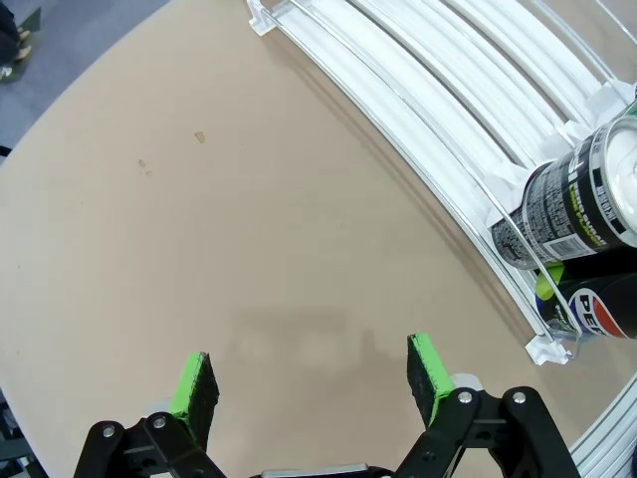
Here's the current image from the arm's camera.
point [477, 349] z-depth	23.7 centimeters
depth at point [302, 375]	24.8 centimeters
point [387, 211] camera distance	25.8 centimeters
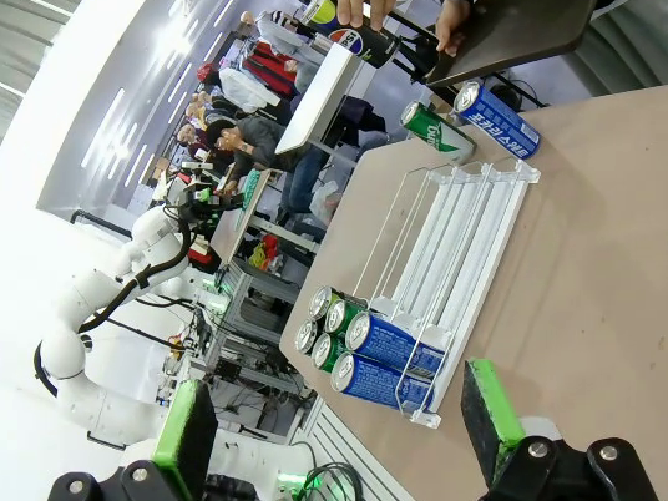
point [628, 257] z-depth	40.4 centimeters
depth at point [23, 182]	318.6 centimeters
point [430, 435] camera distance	55.9 centimeters
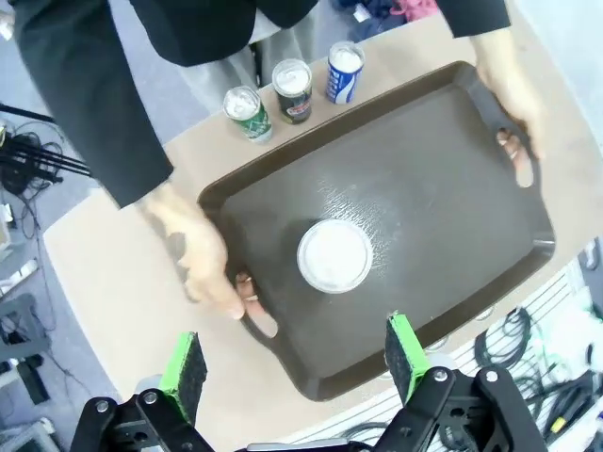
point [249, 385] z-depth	58.0 centimeters
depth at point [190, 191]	57.8 centimeters
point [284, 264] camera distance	43.2 centimeters
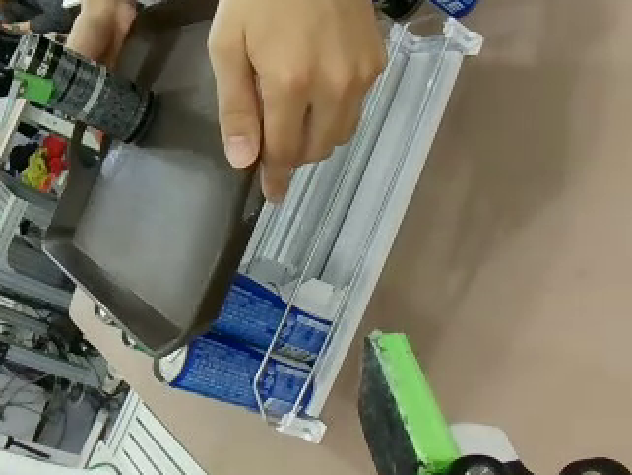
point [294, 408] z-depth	59.5 centimeters
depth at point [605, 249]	45.0 centimeters
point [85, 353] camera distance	277.3 centimeters
